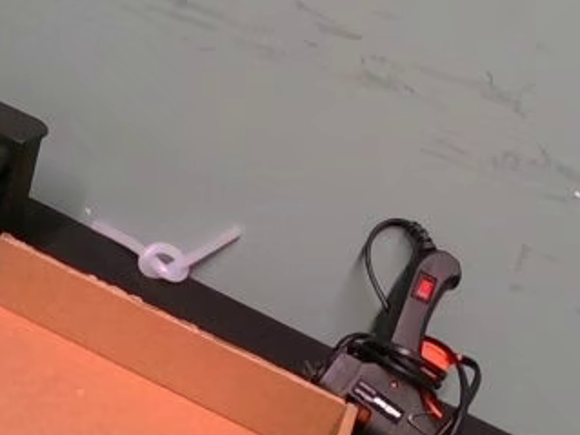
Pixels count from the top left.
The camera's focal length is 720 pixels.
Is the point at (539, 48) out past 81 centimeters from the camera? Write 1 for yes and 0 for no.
0

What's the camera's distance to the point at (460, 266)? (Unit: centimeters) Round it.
38 centimeters

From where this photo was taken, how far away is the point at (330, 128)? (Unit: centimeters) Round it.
40 centimeters

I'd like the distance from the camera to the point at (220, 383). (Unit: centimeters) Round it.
35 centimeters

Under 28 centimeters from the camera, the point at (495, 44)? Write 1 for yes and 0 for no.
0

